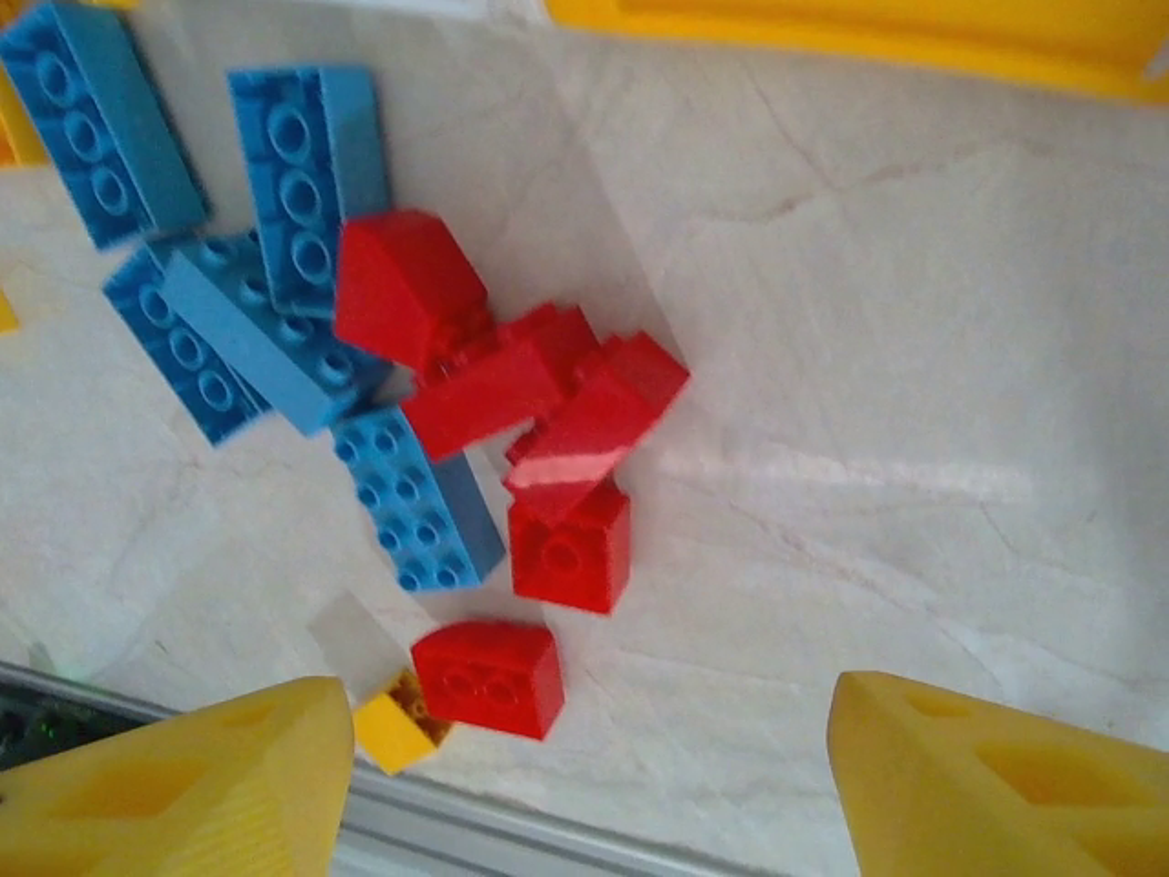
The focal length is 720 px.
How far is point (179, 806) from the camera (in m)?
0.062
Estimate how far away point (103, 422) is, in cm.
30.3
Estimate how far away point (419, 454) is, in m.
0.218
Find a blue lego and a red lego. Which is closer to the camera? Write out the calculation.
Blue lego: pixel (79, 77), depth ≈ 20.7 cm
Red lego: pixel (488, 675), depth ≈ 24.1 cm
Depths: 20.7 < 24.1
Closer to the camera: blue lego
